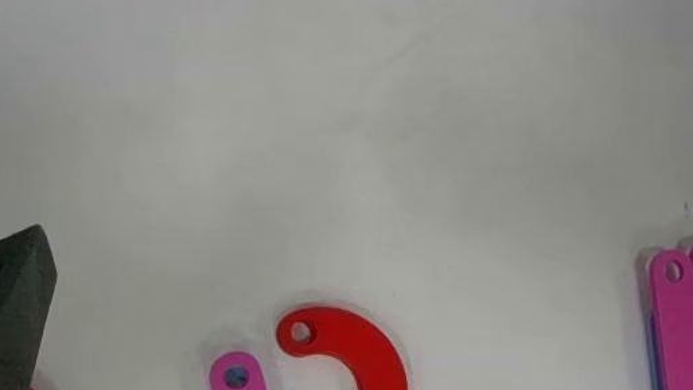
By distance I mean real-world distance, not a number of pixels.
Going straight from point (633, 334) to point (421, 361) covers 3.7 inches.
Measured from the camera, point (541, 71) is 15.4 inches away.
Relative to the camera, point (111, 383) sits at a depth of 12.6 inches.
